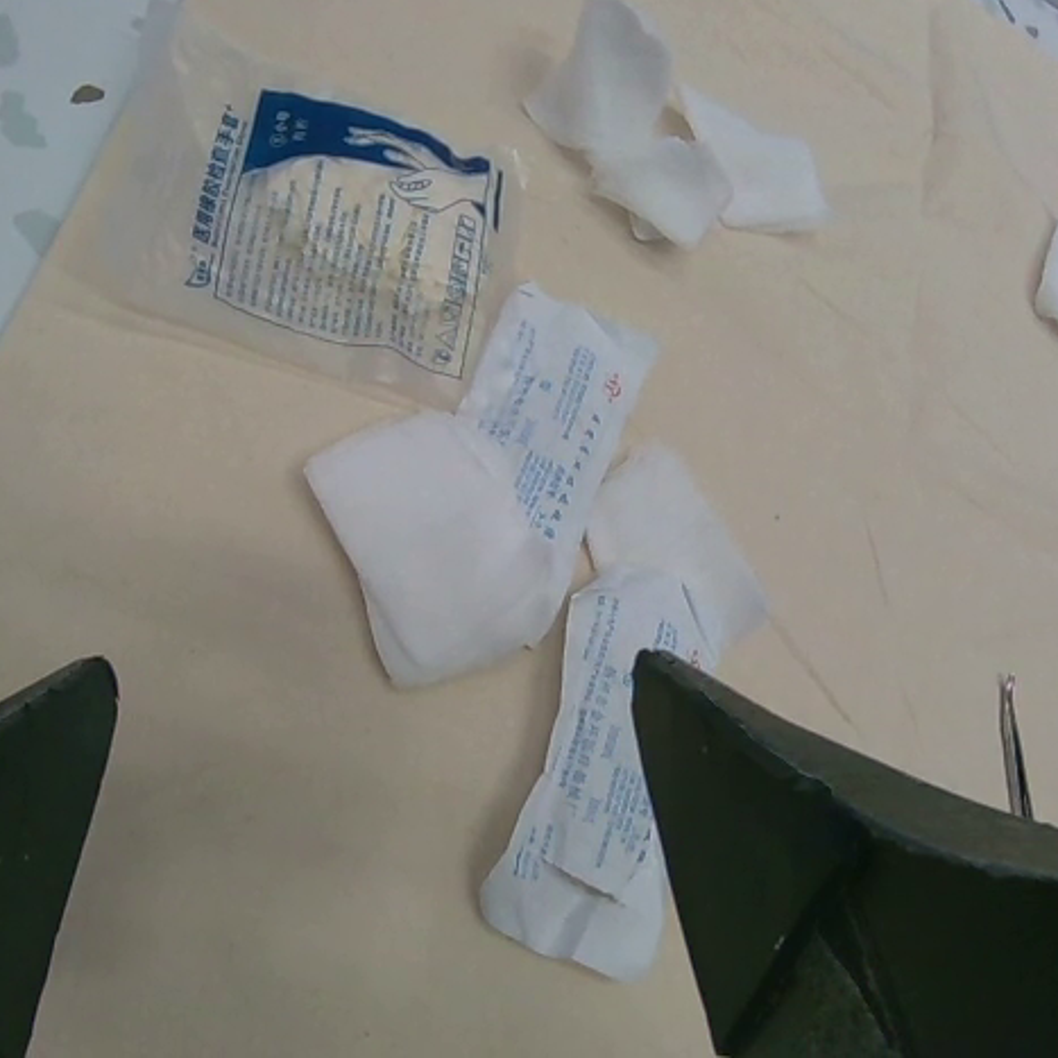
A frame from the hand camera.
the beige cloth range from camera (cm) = 33.9
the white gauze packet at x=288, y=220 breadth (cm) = 12.2
